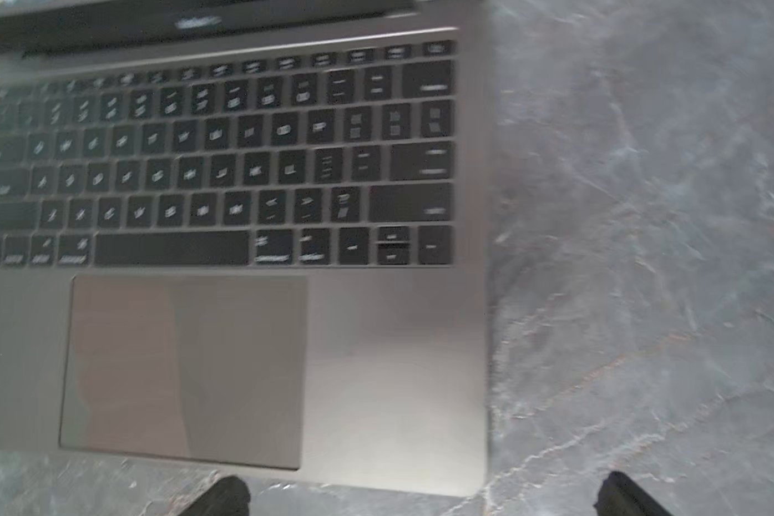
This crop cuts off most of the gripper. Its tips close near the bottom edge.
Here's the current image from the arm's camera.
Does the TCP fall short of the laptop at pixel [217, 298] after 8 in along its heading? No.
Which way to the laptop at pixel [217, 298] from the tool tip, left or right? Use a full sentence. With the gripper as reference, the laptop at pixel [217, 298] sits to the left.
